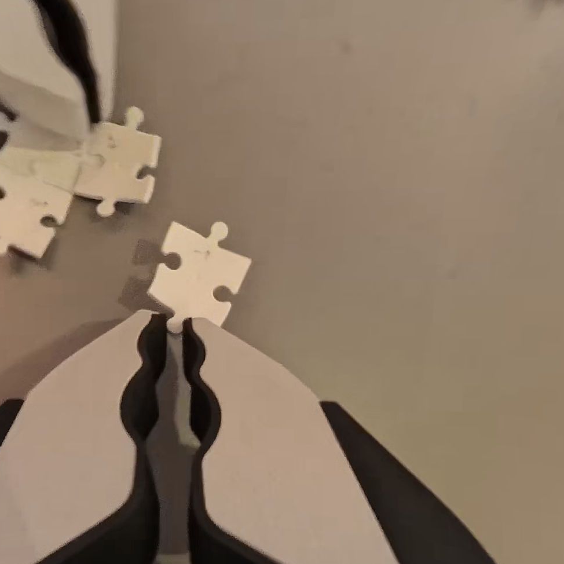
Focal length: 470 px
Between the point at (312, 69) and the point at (496, 553), which is further from where the shot was taken? Answer in a sentence. I think the point at (312, 69).
Along the viewing direction, how far away is the point at (29, 501)? Tell me briefly. Approximately 6 cm.
Say which is nearer to the lens: the point at (2, 411) or the point at (295, 221). Answer in a sentence. The point at (2, 411) is in front.
How far apart are the point at (29, 501) and the point at (312, 69) in real space, point to point? Answer in a sentence. That's roughly 19 cm.
How far away does the point at (275, 233) sit from the point where this was shot? Tell me briefly. 18 cm or so.
Depth estimate for the point at (339, 311), please. Answer in a sentence. It's about 18 cm away.
Kindly provide the distance between the point at (275, 233) and the point at (339, 311). Tell me briefly. Close to 4 cm.
